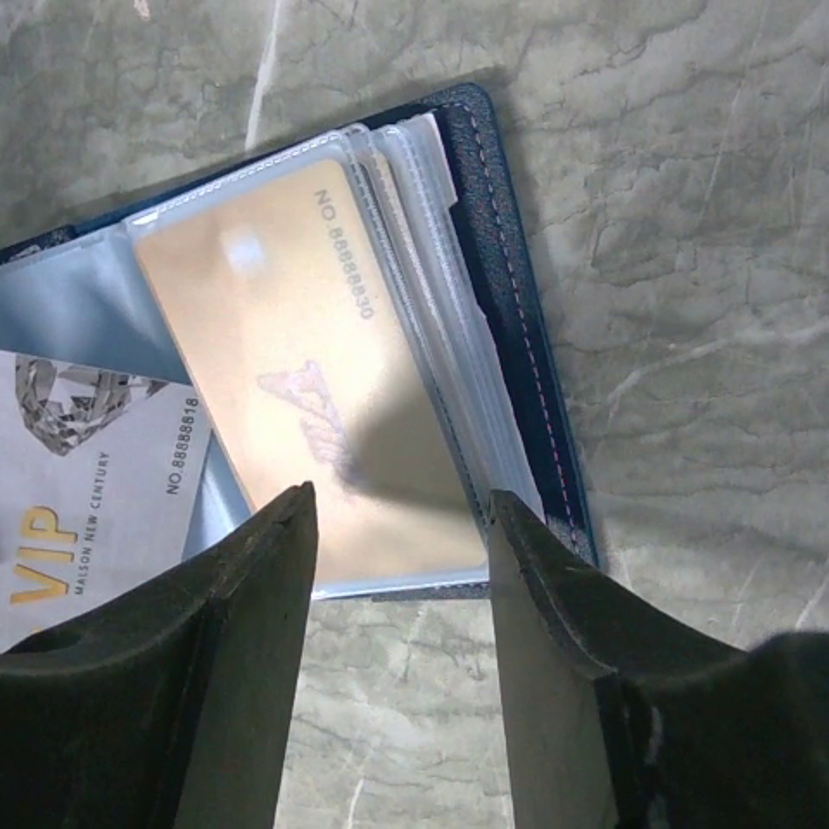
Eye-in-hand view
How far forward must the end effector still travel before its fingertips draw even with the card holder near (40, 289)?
2 in
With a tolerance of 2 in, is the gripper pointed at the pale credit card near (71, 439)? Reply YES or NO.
NO
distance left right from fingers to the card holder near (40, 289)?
Left: 3 in
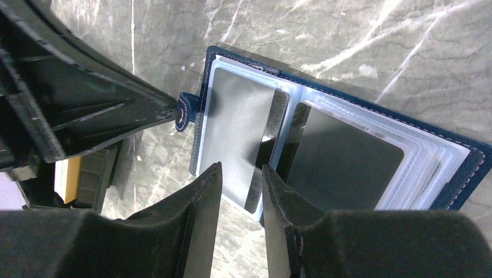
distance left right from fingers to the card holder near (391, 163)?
Right: 3 in
